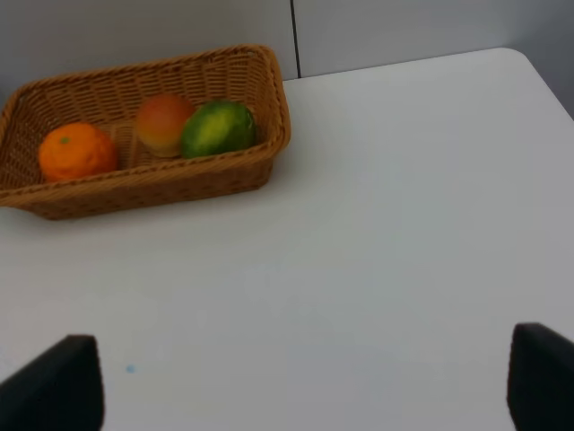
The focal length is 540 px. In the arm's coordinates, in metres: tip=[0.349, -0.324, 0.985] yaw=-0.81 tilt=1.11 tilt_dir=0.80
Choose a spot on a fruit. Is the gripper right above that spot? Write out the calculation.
Fruit: at (76, 150)
Going straight down, the gripper lands: below the picture
Error right in the picture ≈ -0.215 m
Error up in the picture ≈ 0.326 m
Picture right, in the arm's axes = (cos(yaw), sin(yaw)) = (cos(-0.81), sin(-0.81)) = (0.689, -0.724)
Picture up, in the arm's axes = (-sin(yaw), cos(yaw)) = (0.724, 0.689)
Move = error right · picture right + error up · picture up = -0.215 · (0.689, -0.724) + 0.326 · (0.724, 0.689) = (0.088, 0.380) m
New position = tip + move = (0.349, -0.324) + (0.088, 0.380) = (0.437, 0.056) m
Distance to move = √(0.088² + 0.380²) = 0.390 m
Lined up (within 0.02 m)? 0.390 ≥ 0.02, so no
